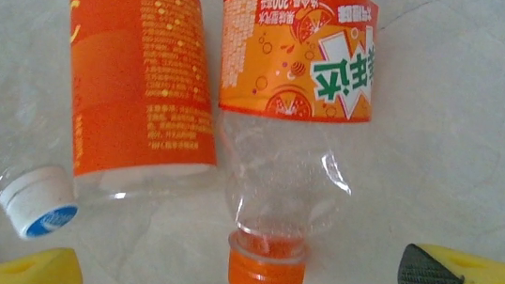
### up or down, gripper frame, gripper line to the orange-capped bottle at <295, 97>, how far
Looks like 3.1 centimetres up.

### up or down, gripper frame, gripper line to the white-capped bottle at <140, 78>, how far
Looks like 2.9 centimetres up.

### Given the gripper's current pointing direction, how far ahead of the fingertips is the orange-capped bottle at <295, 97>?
3.5 centimetres from the fingertips.

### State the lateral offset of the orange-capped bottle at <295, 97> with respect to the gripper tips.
1.7 centimetres to the right, more or less.

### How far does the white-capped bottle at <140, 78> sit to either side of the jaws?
3.6 centimetres to the left, roughly.

